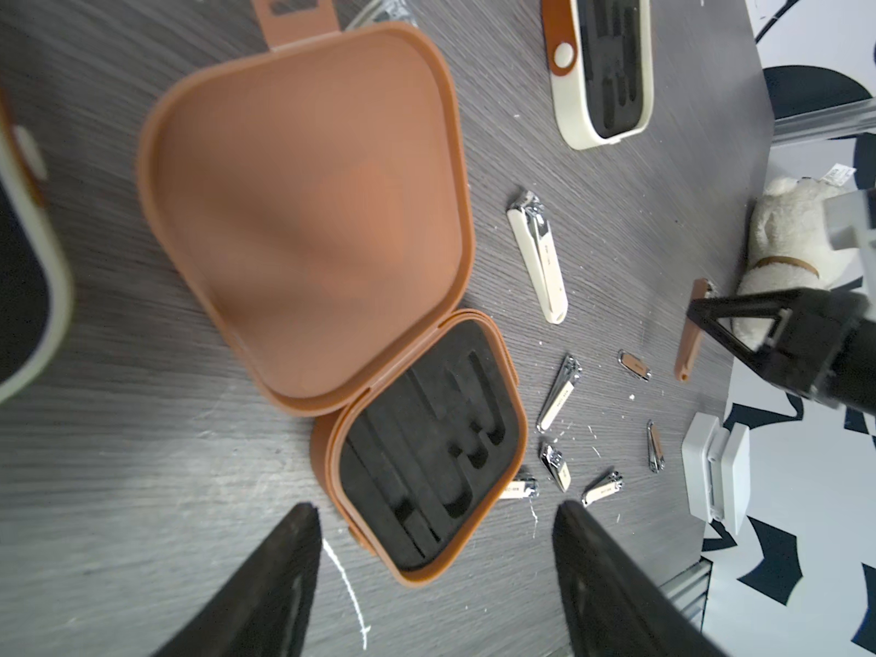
- Would the gripper still be short of the brown lid at pixel (301, 162) after advancing 3 cm in the direction it points? Format: JSON
- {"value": true}
- How far is the brown lid at pixel (301, 162) laterally from where the fingertips are (centimeters)? Format: JSON Positive means right.
- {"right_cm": -3.9}
